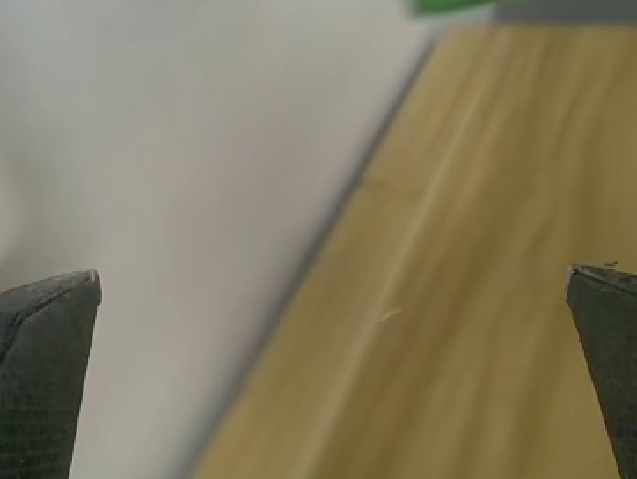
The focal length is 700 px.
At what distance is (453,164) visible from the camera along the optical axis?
473 millimetres

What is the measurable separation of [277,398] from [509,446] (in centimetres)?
11.6

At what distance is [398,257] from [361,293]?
1.36 inches

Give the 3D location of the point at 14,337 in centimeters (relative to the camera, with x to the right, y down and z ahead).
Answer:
(-3.2, 1.0, 7.0)

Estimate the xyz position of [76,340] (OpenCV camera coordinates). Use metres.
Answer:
(-0.032, 0.013, 0.089)

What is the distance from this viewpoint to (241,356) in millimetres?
409

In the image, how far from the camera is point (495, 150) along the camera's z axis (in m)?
0.47

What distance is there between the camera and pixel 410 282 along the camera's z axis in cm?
39.9

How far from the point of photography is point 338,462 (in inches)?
12.75

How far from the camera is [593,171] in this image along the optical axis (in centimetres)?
43.7

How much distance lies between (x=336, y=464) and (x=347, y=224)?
6.74 inches

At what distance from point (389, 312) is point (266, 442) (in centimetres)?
10.0

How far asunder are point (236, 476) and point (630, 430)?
0.880ft

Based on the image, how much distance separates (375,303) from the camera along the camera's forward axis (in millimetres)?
392

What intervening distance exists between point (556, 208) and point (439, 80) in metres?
0.18

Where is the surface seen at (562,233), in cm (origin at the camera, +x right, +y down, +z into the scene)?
(13.9, -0.4, 40.3)

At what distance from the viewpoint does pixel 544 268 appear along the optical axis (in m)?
0.39

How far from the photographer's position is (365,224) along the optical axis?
17.55 inches
